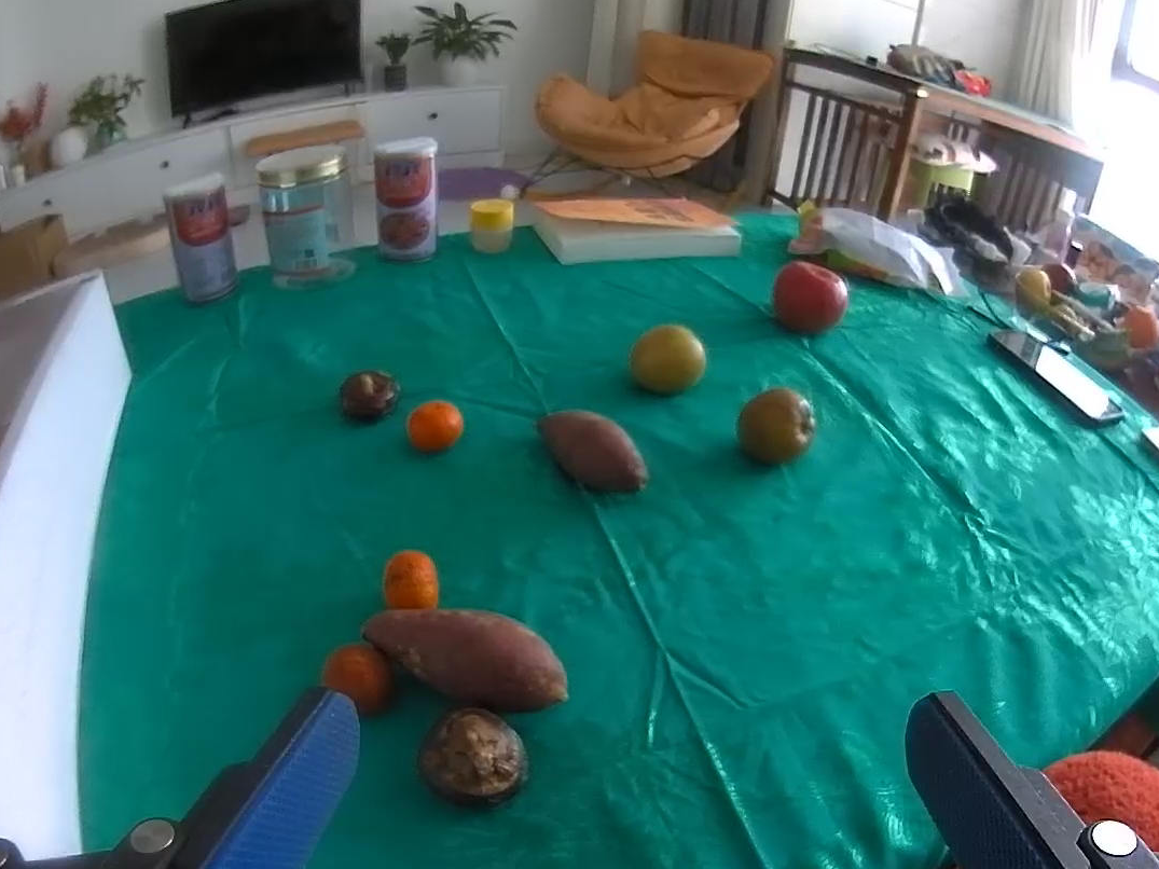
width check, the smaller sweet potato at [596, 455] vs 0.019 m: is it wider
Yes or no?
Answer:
Yes
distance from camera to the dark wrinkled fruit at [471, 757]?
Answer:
0.231 m
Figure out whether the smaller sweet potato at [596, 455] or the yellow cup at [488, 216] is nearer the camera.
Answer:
The smaller sweet potato
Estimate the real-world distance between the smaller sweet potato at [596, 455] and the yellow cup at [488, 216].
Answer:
0.397 m
